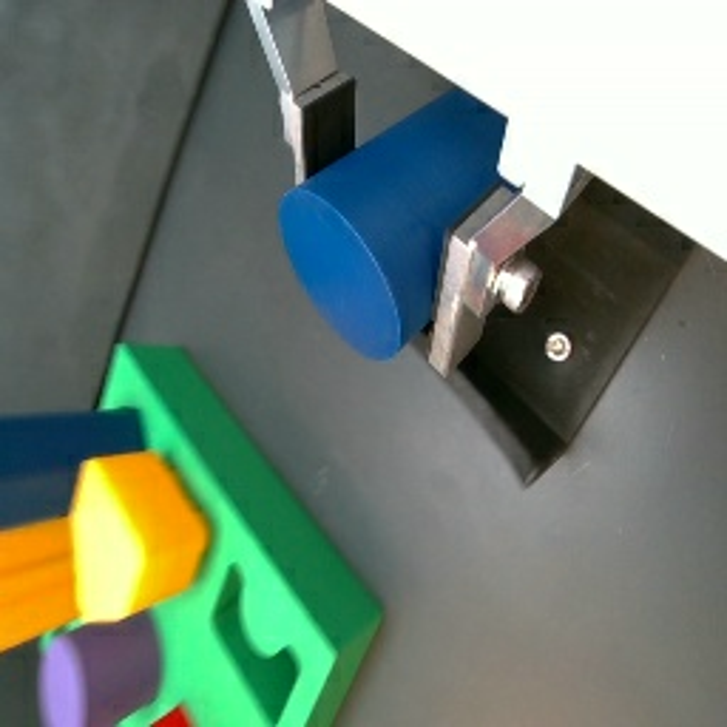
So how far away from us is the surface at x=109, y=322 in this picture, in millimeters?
404
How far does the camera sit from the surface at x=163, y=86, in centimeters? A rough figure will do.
34
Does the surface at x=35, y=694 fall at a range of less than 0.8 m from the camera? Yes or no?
Yes
